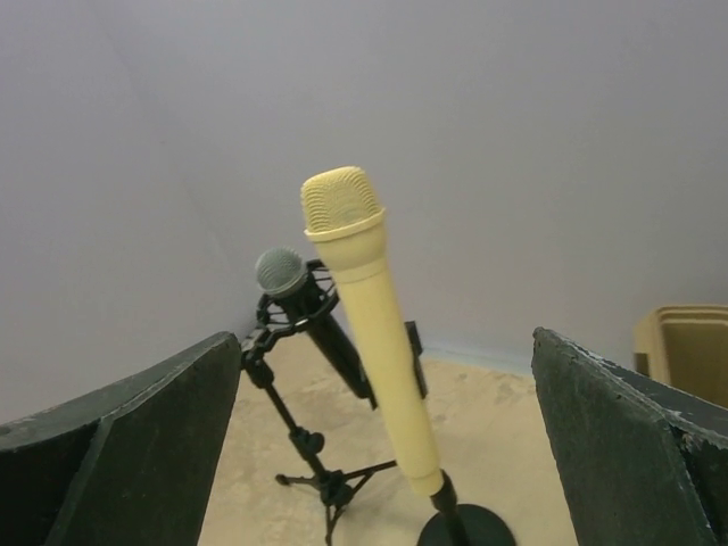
Could you estimate how far the spot at (466, 389) is from the camera?
Options: 110.7 centimeters | 71.0 centimeters | 172.5 centimeters
71.0 centimeters
Can you tell how far the spot at (607, 340) is from the camera?
Options: 164.1 centimeters | 101.2 centimeters | 62.4 centimeters | 38.5 centimeters
62.4 centimeters
Give the depth of the spot at (425, 254) relative to the camera.
Options: 39.2 centimeters | 125.7 centimeters | 70.2 centimeters | 225.1 centimeters
70.2 centimeters
How far away does the spot at (482, 254) sit from the point where this was shot?
Options: 35.4 centimeters | 64.8 centimeters
64.8 centimeters
Depth ordering question: the spot at (544, 174) in front of the spot at (22, 474) relative to the camera?
Options: Yes | No
No
Could you estimate how far the spot at (276, 274) is from the camera?
Options: 325.8 centimeters | 172.2 centimeters | 48.1 centimeters | 91.0 centimeters
48.1 centimeters
